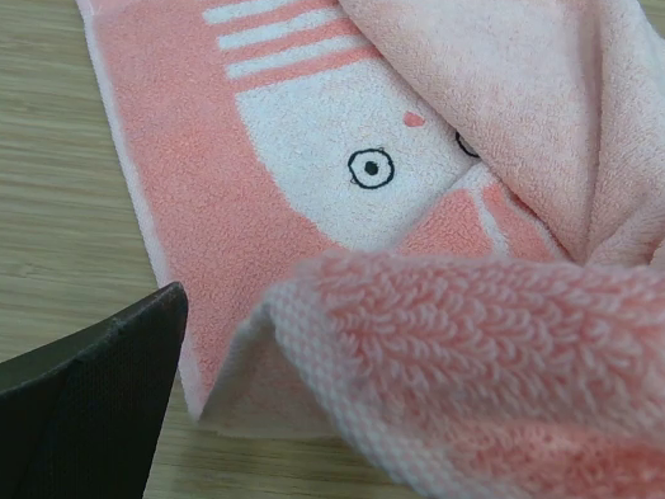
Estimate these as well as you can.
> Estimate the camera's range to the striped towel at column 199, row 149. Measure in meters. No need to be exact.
0.22 meters
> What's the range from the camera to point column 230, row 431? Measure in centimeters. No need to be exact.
17 centimeters
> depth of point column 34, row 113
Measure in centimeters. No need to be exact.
22 centimeters
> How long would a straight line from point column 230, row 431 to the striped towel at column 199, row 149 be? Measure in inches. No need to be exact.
5 inches
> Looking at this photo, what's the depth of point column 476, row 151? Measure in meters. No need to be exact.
0.21 meters
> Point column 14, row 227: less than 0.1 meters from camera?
No
